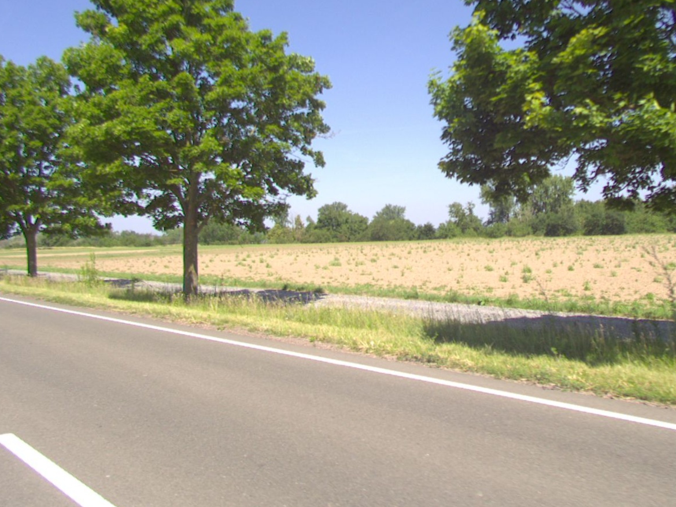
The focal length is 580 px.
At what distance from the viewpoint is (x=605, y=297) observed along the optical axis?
65.0 ft

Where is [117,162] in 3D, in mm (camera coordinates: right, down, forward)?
(-5358, -2192, 14869)

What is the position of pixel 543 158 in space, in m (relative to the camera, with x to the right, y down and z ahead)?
(3.70, -1.66, 9.98)

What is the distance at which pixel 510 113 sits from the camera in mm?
6737

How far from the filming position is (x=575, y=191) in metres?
7.63

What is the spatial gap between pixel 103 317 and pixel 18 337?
8.78ft

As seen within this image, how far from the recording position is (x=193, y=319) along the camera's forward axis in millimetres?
12316

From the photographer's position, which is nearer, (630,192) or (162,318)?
(630,192)

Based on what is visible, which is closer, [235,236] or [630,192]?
[630,192]

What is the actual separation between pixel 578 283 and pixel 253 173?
16113 mm

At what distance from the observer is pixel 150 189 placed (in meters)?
17.6

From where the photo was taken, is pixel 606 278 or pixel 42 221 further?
pixel 42 221

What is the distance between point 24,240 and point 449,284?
20879 millimetres

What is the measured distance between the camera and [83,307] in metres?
15.7

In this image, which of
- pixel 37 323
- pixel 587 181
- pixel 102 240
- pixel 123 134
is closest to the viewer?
pixel 587 181

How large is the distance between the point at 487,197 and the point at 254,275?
3227cm

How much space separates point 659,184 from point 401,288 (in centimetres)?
1811

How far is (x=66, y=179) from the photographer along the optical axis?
28.9 m

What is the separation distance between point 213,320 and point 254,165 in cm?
763

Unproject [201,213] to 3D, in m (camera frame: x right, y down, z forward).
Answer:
(-4.38, -1.30, 19.48)

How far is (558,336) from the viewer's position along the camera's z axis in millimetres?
11787

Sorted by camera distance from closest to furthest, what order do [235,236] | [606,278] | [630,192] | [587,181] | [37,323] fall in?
[587,181], [630,192], [37,323], [235,236], [606,278]

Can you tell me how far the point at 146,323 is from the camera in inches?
465
